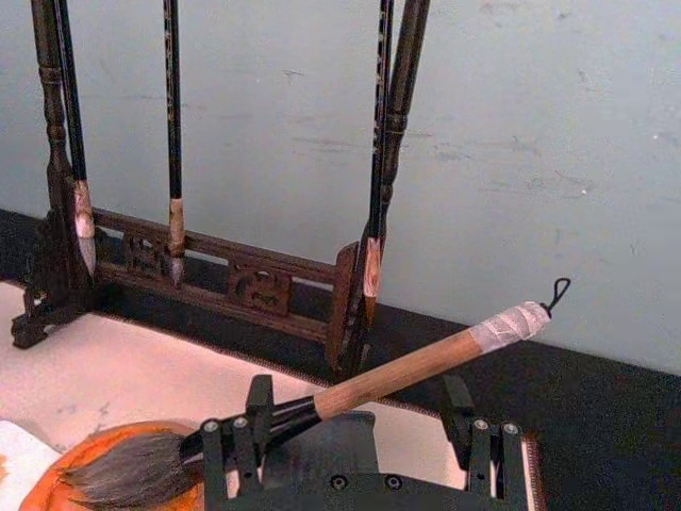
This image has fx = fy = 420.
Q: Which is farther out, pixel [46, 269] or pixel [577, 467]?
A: pixel [46, 269]
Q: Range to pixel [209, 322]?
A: 37.5 centimeters
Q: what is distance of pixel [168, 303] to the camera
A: 39.1 centimeters
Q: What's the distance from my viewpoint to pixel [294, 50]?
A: 39.1 centimeters
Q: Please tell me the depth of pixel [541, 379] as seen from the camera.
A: 35.9 centimeters
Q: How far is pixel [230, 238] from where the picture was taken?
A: 49.2 centimeters
